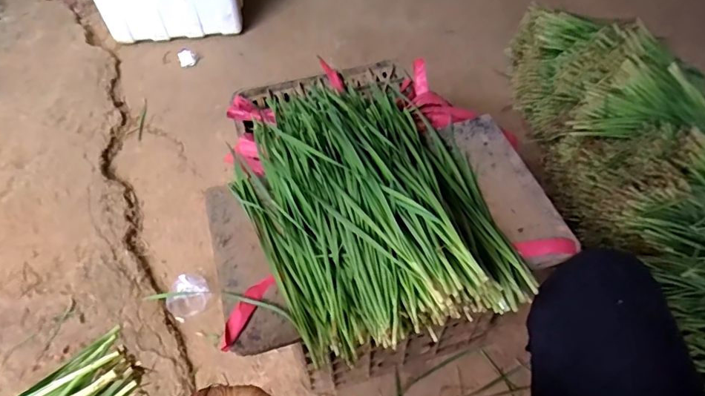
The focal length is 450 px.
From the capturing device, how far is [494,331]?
2.620 ft

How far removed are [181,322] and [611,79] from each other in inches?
33.80

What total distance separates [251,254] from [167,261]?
0.41 meters

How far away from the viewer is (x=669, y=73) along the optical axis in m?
0.74

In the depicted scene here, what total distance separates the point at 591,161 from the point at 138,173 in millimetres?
953

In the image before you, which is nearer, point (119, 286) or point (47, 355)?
point (47, 355)

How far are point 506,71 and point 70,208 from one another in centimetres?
110.7

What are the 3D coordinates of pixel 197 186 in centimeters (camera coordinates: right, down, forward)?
(-35.0, -2.6, 101.5)

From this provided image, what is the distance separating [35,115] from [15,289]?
0.49 meters

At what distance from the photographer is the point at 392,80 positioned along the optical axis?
2.767ft

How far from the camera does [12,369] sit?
71.6 cm

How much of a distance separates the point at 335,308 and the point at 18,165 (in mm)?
890

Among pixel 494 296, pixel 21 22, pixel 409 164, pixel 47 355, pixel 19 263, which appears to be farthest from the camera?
pixel 21 22

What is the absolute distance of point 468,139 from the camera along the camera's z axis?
692 mm

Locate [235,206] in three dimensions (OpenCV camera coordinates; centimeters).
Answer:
(-16.2, 1.2, 62.4)

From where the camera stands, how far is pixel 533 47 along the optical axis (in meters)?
1.02

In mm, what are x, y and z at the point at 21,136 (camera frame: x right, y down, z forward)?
(-763, -143, 1043)

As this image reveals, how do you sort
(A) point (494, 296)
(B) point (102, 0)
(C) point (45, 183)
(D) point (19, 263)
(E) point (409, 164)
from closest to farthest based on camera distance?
(A) point (494, 296), (E) point (409, 164), (D) point (19, 263), (C) point (45, 183), (B) point (102, 0)

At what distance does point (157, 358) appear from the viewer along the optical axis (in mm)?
763

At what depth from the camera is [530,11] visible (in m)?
1.16

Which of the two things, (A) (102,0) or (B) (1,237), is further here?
(A) (102,0)

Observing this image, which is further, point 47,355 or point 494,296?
point 47,355

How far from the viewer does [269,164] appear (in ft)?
2.13
